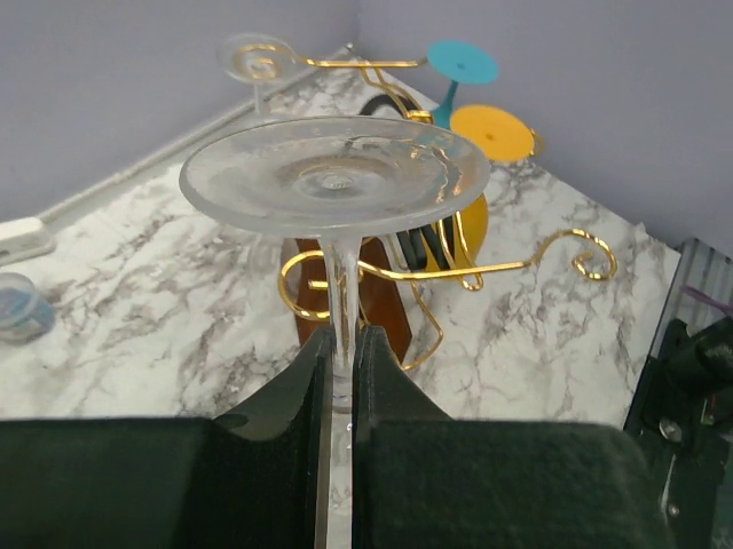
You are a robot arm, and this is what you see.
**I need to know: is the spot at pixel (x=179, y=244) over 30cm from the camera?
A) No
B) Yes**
B

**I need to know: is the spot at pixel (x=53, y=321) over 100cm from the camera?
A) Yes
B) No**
B

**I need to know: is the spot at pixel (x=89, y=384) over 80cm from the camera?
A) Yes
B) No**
B

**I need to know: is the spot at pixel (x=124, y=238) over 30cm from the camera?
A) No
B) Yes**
B

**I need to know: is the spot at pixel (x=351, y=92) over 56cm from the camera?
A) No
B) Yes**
B

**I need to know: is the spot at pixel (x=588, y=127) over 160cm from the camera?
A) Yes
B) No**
B

